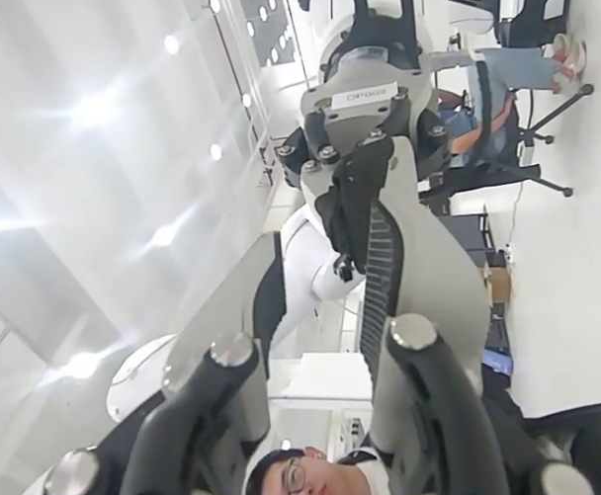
**Could you estimate how far the surface at 566,184 is from the camera?**
270 cm.

**Identify the one closer to the camera: the surface at 189,285 or the surface at 27,105.**
The surface at 27,105 is in front.

**How far off is the surface at 84,289 from whoever took this picture?**
Maybe 430 cm.

**Estimate the distance that separates the surface at 14,348 and the surface at 189,285.**
The distance is about 198 cm.

